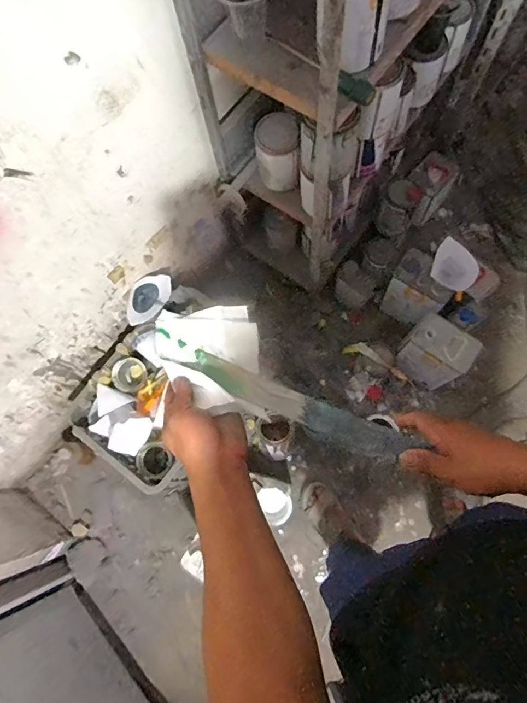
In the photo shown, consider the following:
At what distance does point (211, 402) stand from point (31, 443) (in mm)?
1028

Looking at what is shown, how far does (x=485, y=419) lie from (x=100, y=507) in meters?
1.229

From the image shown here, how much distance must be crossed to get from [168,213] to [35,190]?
402 mm

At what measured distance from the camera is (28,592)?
109.5 cm

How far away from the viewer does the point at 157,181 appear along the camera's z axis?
979mm

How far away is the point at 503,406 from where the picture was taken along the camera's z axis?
4.493 feet

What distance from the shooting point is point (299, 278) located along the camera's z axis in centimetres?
141.8

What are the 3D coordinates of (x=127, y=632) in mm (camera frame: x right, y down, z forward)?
(-395, 817, 1265)

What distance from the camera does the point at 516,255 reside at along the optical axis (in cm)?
149.5

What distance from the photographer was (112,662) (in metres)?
1.149

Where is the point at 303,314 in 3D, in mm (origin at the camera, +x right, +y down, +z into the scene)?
(137, -128, 1502)

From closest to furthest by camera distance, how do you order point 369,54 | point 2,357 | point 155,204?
1. point 369,54
2. point 2,357
3. point 155,204

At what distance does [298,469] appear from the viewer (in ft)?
4.367

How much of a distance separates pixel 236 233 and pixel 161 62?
618mm

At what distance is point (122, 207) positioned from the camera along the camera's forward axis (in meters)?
0.941

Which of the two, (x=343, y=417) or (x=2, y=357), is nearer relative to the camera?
(x=2, y=357)

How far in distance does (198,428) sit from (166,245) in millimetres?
862

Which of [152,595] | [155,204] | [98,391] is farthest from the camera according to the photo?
[152,595]

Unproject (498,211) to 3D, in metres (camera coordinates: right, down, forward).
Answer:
(0.820, -0.488, 1.518)

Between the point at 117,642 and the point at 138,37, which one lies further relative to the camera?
the point at 117,642

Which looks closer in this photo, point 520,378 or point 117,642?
point 117,642

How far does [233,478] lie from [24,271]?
2.129 ft

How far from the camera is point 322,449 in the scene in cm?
132.3
